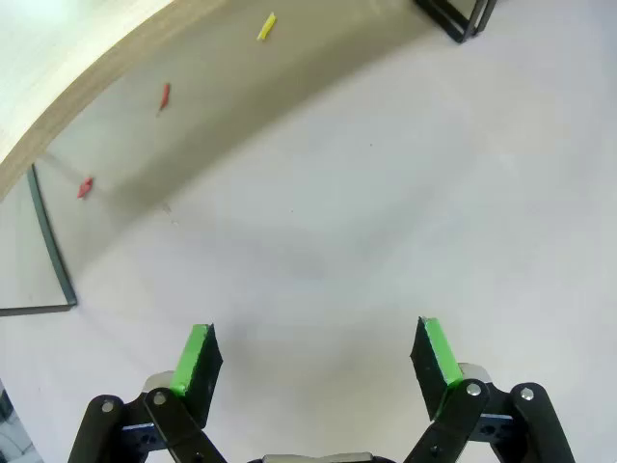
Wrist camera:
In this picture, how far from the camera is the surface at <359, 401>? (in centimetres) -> 22.4
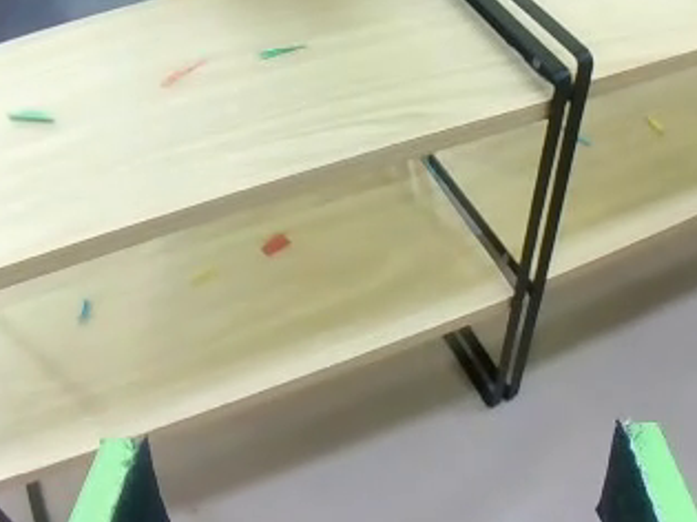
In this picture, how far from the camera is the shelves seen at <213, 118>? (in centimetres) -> 42.0
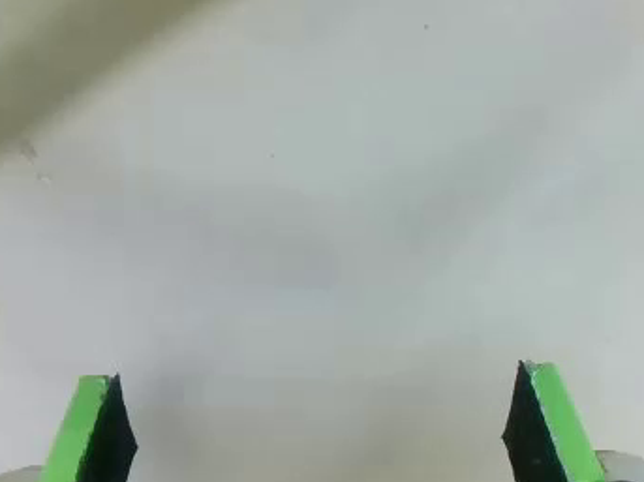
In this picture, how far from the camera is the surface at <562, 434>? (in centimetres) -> 11.1
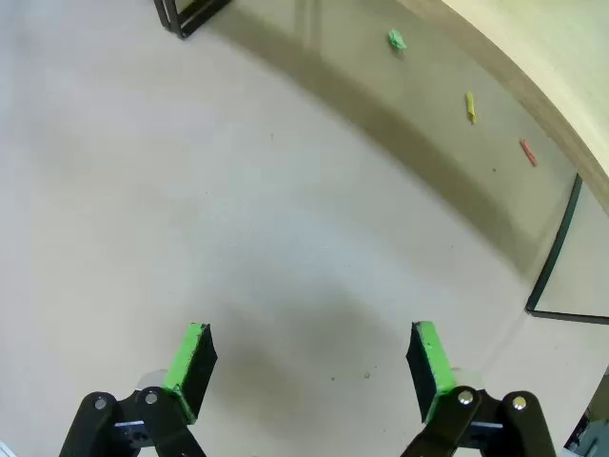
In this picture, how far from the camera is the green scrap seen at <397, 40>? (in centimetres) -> 27.0
